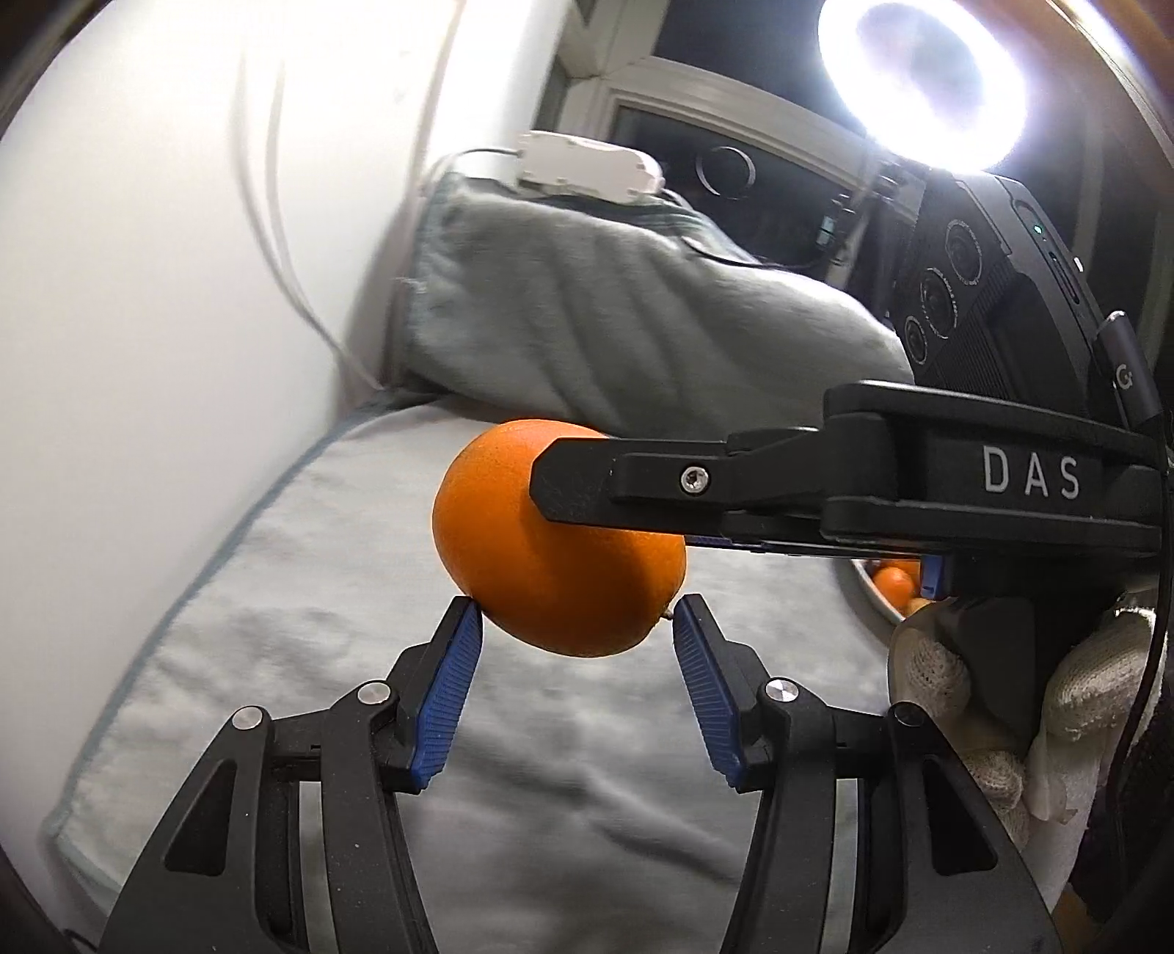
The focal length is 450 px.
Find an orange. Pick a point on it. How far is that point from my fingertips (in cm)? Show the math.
Where the fingertips would meet: pixel (578, 605), depth ≈ 13.1 cm
Orange: pixel (572, 591), depth ≈ 10.6 cm
Forward = object depth - fingertip depth = 10.6 - 13.1 = -2.5 cm
Right of the fingertips ≈ -0.1 cm
Down from the fingertips ≈ -1.0 cm
Distance = sqrt(forward^2 + right^2 + down^2) = sqrt((-2.5)^2 + (-0.1)^2 + (-1.0)^2) = 2.7 cm
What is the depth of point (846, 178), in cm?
76.7
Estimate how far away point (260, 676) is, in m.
0.160
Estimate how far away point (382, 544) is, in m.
0.254
